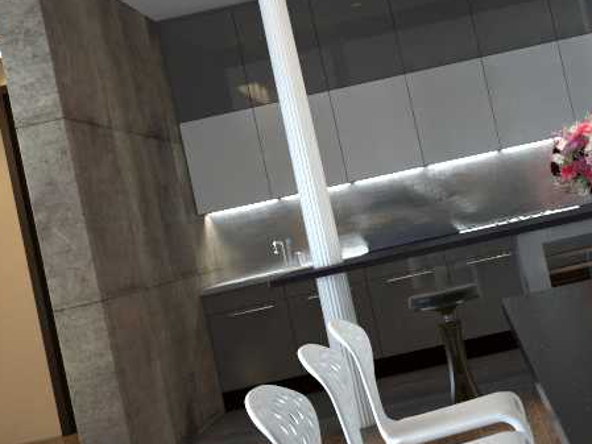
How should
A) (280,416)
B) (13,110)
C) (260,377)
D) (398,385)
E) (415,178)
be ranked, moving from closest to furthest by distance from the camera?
(280,416) → (13,110) → (398,385) → (260,377) → (415,178)

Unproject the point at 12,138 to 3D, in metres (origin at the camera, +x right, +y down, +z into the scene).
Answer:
(-2.23, -0.67, 9.60)

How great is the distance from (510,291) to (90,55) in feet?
11.1

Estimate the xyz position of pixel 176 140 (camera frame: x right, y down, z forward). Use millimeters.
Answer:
(-898, -622, 8989)

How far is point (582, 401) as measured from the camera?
6.80ft

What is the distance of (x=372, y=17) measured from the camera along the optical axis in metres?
8.93

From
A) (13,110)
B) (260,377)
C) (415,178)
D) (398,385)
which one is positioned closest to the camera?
(13,110)

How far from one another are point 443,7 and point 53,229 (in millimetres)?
3772

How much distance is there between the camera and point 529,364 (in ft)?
9.16

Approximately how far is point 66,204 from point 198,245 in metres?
2.57

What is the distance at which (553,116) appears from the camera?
28.7ft

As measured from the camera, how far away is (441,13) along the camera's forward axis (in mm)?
8851

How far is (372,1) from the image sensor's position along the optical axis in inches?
351

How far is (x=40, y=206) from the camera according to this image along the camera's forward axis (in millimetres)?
6503

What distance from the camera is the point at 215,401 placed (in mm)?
8490

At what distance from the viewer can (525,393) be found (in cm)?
654

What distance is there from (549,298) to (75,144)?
3345mm

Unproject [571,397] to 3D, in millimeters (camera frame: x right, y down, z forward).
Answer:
(508, 325, 2136)

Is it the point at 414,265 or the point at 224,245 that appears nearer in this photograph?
the point at 414,265

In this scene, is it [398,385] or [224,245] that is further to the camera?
[224,245]

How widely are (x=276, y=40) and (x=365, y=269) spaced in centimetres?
236

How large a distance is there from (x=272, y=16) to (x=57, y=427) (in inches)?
170

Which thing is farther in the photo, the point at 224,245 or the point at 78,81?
the point at 224,245
